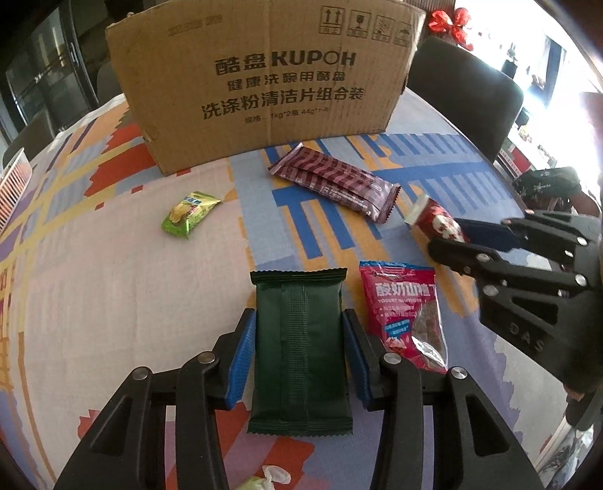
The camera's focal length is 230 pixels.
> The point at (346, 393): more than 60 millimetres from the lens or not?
Yes
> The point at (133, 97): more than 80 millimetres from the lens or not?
Yes
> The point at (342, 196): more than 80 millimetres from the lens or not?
Yes
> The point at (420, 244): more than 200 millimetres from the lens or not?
No
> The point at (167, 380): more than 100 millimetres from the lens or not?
No
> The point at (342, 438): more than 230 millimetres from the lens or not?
No
